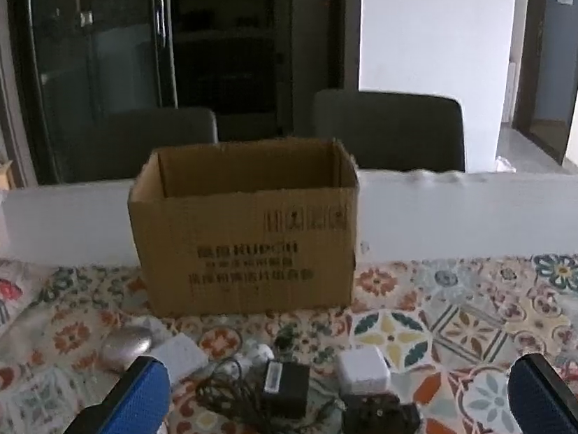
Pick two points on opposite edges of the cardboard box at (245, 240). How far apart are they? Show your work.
True span ~ 20.0 cm
Opposite edges: (239, 143), (251, 312)
Span in pixels = sqrt((251 - 239)**2 + (312 - 143)**2) = 169 px
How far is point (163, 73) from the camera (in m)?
1.518
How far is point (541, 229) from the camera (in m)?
0.651
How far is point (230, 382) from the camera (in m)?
0.381
